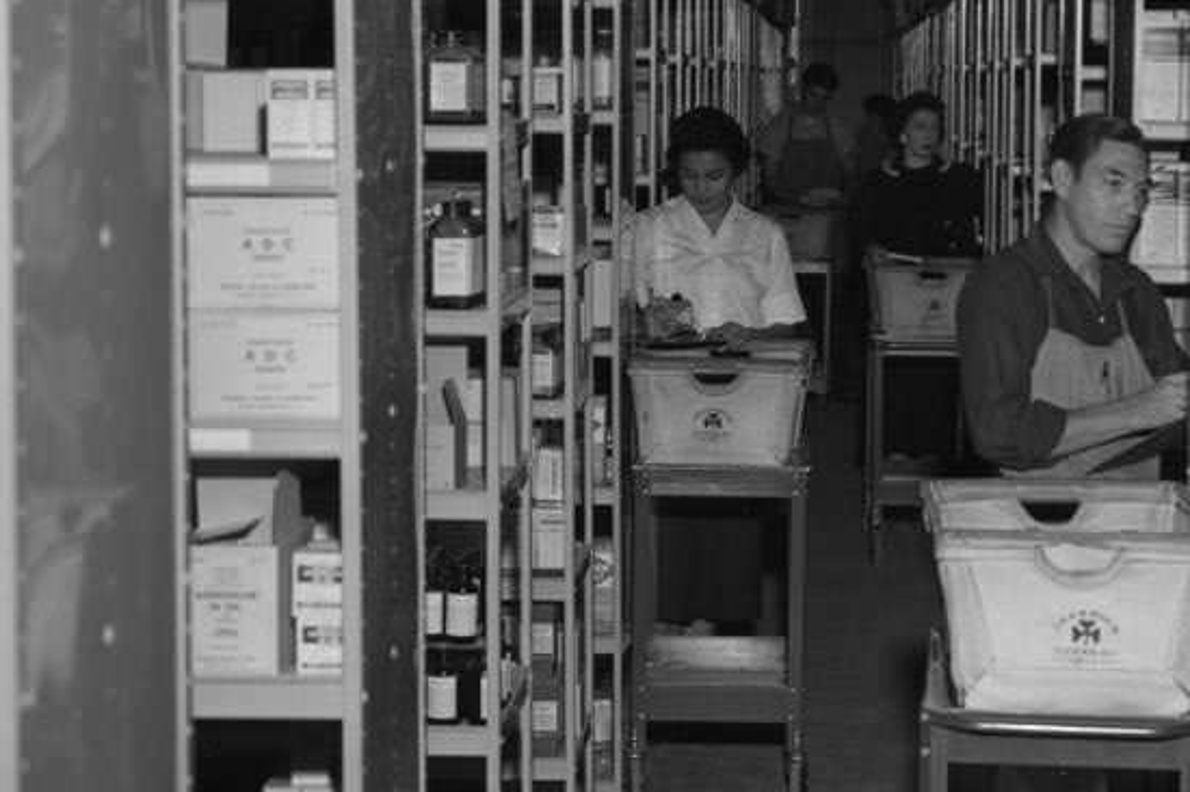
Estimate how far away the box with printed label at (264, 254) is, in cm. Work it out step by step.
Opposite edges: (185, 254), (341, 254)
Actual size ≈ 21.7 cm
Size in the image = 341 − 185 = 156 px
Focal length ≈ 2570 px
Distance = focal length × actual size / size in the image = 2570 × 21.7 / 156 = 357.5 cm
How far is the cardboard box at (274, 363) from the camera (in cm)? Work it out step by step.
Opposite edges: (186, 370), (342, 370)
Actual size ≈ 21.8 cm
Size in the image = 342 − 186 = 156 px
Distance = focal length × actual size / size in the image = 2570 × 21.8 / 156 = 359.1 cm
